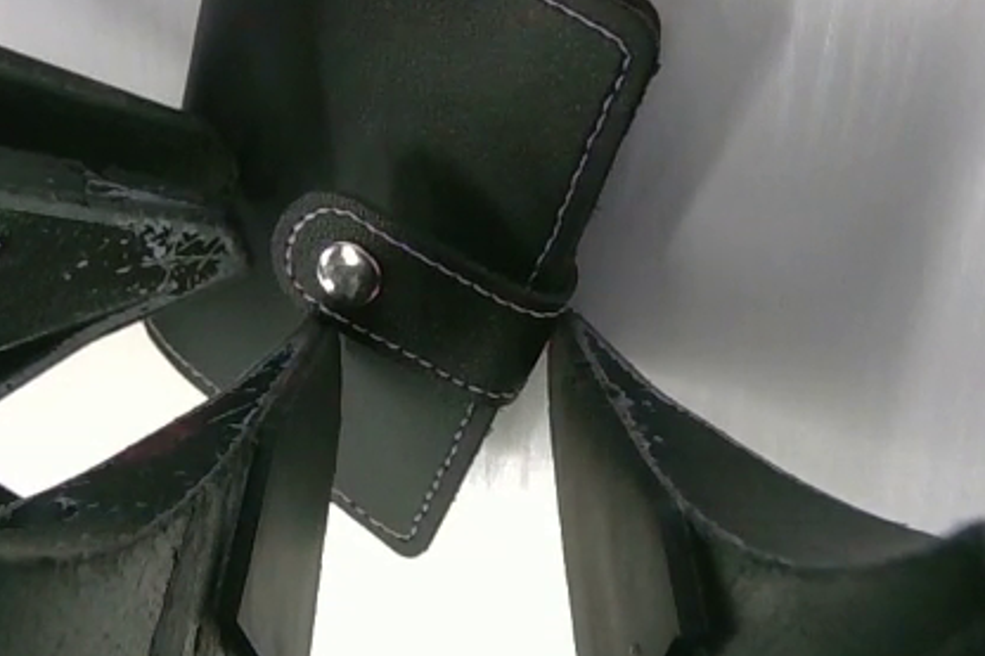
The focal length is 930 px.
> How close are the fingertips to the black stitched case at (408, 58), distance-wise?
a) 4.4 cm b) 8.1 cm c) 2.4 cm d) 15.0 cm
a
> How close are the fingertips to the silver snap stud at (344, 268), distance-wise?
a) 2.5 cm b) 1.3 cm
a
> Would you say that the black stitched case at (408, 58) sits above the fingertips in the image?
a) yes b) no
a
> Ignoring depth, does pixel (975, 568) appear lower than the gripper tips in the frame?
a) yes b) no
a
